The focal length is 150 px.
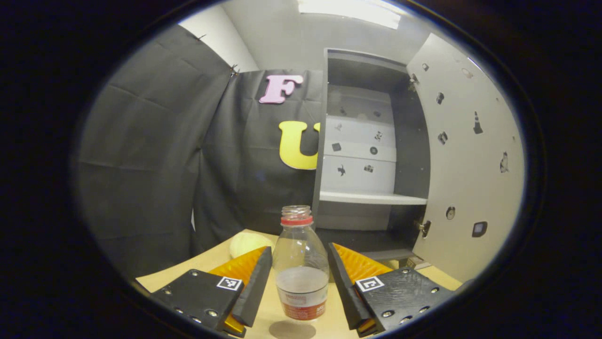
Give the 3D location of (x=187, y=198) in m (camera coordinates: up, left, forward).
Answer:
(-0.193, 0.699, 0.734)

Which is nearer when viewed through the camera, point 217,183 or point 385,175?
point 385,175

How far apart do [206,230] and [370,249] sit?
3.217ft

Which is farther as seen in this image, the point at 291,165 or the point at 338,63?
the point at 291,165

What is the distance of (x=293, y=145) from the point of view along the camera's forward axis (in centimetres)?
84.7

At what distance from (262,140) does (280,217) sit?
531 mm

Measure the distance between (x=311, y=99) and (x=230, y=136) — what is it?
2.014 ft

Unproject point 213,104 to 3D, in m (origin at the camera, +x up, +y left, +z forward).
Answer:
(0.563, 0.641, 0.881)

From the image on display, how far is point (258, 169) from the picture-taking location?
2.784ft

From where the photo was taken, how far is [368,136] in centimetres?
67.0

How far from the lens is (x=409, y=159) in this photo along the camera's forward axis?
1.679 ft

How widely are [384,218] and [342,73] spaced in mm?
843

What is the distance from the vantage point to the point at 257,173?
0.846 meters

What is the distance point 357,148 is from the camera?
2.200 feet

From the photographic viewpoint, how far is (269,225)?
0.818m

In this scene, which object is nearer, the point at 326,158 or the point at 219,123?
the point at 326,158

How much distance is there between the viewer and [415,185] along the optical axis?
44.9cm
